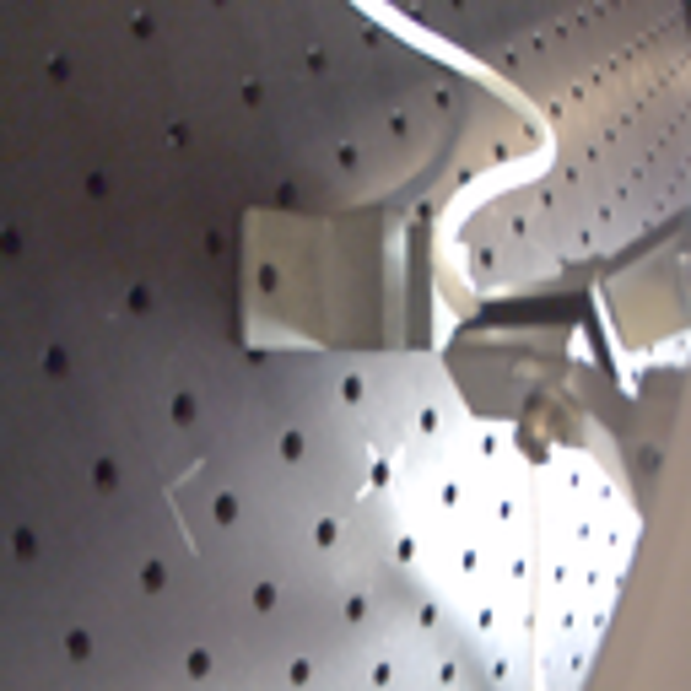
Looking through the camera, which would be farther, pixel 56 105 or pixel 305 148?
pixel 305 148

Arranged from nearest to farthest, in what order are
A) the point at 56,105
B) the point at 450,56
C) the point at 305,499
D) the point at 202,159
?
the point at 56,105, the point at 202,159, the point at 305,499, the point at 450,56

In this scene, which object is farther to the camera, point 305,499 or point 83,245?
point 305,499

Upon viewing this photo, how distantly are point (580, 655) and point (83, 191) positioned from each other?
283 mm

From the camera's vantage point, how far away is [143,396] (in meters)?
0.138

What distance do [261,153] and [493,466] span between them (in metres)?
0.129

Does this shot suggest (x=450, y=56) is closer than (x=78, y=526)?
No

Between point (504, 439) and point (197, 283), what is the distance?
0.135 meters

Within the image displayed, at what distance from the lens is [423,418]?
0.204m

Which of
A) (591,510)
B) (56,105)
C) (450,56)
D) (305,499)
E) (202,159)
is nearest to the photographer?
(56,105)

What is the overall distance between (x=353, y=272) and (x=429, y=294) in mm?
22

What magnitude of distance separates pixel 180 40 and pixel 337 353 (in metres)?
0.083

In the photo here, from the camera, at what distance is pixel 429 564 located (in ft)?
0.655

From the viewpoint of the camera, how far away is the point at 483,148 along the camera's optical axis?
21.4cm

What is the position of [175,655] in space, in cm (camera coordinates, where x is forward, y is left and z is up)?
(14.3, 4.8, -6.4)

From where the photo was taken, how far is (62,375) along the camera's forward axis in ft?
0.418

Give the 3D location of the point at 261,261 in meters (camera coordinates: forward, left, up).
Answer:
(0.154, 0.024, 0.018)

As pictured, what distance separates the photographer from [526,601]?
23.8 cm

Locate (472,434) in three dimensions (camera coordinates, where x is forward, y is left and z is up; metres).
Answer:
(0.212, -0.046, -0.024)

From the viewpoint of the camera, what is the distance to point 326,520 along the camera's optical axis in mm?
177

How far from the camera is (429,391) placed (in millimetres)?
197

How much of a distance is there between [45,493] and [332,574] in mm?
89

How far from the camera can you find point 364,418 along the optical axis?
7.11 inches
